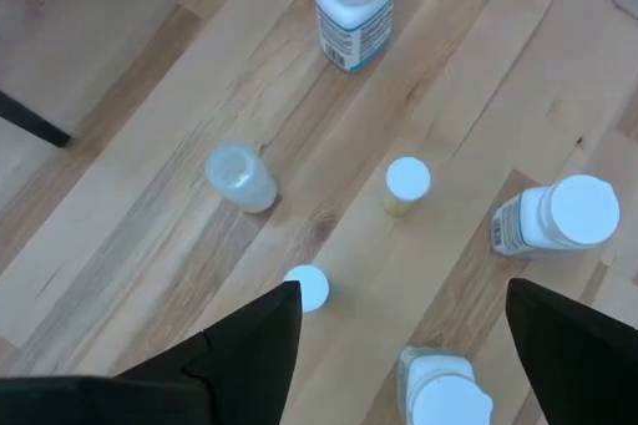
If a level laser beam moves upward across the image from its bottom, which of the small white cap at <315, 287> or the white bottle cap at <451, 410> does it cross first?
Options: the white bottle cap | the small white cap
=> the white bottle cap
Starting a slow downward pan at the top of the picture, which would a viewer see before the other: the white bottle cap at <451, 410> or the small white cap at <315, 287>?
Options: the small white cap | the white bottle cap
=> the small white cap
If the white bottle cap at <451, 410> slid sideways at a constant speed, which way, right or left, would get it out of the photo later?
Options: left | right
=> left
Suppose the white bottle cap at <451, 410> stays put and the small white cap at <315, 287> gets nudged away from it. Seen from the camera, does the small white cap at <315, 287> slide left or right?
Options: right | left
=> left
